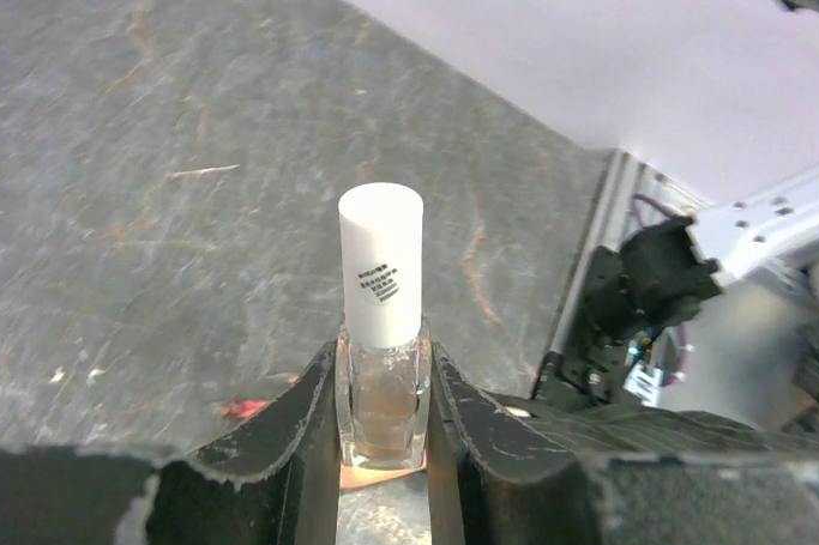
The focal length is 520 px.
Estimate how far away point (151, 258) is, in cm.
45.0
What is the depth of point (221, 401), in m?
0.411
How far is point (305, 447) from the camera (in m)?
0.079
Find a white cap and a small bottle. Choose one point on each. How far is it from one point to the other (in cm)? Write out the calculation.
White cap: pixel (378, 206), depth ≈ 9.2 cm
Small bottle: pixel (385, 353), depth ≈ 10.8 cm
Gap across the image ≈ 2.8 cm
Depth gap = 10.8 − 9.2 = 1.6 cm
Straight-line distance = √(gap across the image² + depth gap²) = √(2.8² + 1.6²) = 3.2 cm
